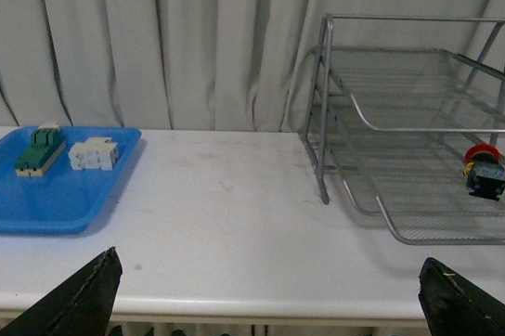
<question>Longest visible extent of the white blocky component at [97, 152]?</question>
<answer>Estimated 3.4 inches.</answer>
